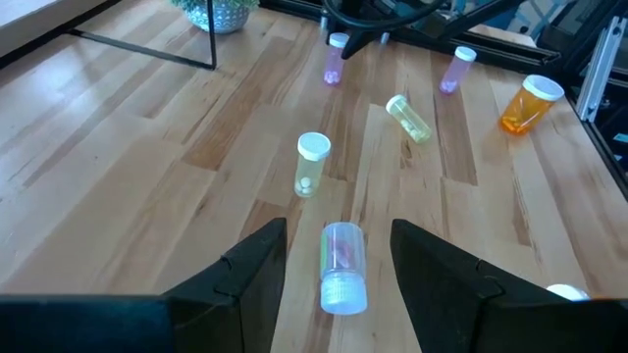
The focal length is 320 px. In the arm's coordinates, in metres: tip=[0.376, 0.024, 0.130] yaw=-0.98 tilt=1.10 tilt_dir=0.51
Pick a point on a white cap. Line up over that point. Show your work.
White cap: at (315, 143)
Going straight down, the gripper lands at: (299, 350)
Offset right in the image ≈ 0.001 m
Offset up in the image ≈ 0.136 m
Image right, in the arm's axes = (cos(yaw), sin(yaw)) = (cos(-0.98), sin(-0.98)) = (0.557, -0.830)
Image up, in the arm's axes = (-sin(yaw), cos(yaw)) = (0.830, 0.557)
Move = offset right × image right + offset up × image up = 0.001 × (0.557, -0.830) + 0.136 × (0.830, 0.557) = (0.113, 0.075) m
Goal = tip + move = (0.376, 0.024) + (0.113, 0.075) = (0.489, 0.099) m
Length of the move = √(0.113² + 0.075²) = 0.136 m
Lined up before the move (within 0.02 m)? 0.136 ≥ 0.02, so no
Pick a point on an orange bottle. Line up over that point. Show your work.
Orange bottle: at (540, 93)
Going straight down, the gripper lands at: (299, 350)
Offset right in the image ≈ 0.272 m
Offset up in the image ≈ 0.269 m
Image right, in the arm's axes = (cos(yaw), sin(yaw)) = (cos(-0.98), sin(-0.98)) = (0.557, -0.830)
Image up, in the arm's axes = (-sin(yaw), cos(yaw)) = (0.830, 0.557)
Move = offset right × image right + offset up × image up = 0.272 × (0.557, -0.830) + 0.269 × (0.830, 0.557) = (0.375, -0.076) m
Goal = tip + move = (0.376, 0.024) + (0.375, -0.076) = (0.751, -0.052) m
Length of the move = √(0.375² + (-0.076)²) = 0.383 m
Lined up before the move (within 0.02 m)? 0.383 ≥ 0.02, so no
